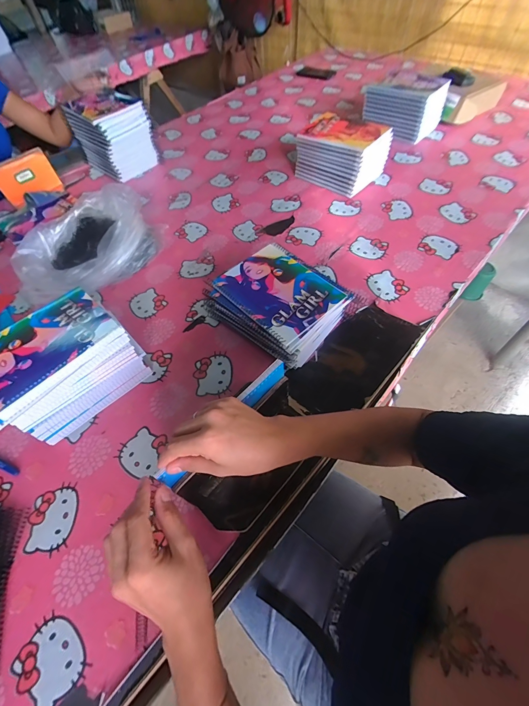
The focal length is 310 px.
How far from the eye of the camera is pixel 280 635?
497 millimetres

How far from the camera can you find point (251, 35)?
1.894m

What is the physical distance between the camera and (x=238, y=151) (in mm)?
1062

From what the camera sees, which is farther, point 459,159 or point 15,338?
point 459,159

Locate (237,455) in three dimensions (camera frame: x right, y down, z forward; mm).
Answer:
(-27, 101, 308)

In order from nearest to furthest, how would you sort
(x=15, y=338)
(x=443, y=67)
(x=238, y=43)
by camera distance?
(x=15, y=338), (x=443, y=67), (x=238, y=43)

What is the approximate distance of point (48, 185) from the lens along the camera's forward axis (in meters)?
0.968

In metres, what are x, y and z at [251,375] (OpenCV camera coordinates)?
(-0.023, 0.040, 0.563)

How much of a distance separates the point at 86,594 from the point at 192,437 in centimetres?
30.3

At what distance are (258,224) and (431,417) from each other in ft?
2.095

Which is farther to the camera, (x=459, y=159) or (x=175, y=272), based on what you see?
(x=459, y=159)

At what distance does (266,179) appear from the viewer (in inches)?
37.04

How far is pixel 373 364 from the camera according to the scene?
0.560 metres

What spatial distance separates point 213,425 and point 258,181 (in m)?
0.866

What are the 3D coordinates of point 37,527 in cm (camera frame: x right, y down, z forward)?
(-33.3, 25.6, 45.8)

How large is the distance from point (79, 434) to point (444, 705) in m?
0.555

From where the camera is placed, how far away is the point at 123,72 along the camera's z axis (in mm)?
1894

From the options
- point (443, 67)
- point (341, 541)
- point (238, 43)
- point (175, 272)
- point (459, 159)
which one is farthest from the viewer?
point (238, 43)

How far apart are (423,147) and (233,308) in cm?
93.9

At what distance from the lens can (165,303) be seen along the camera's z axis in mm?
690

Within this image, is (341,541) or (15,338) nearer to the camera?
(15,338)

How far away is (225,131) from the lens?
3.769 feet

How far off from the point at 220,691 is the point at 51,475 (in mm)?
390
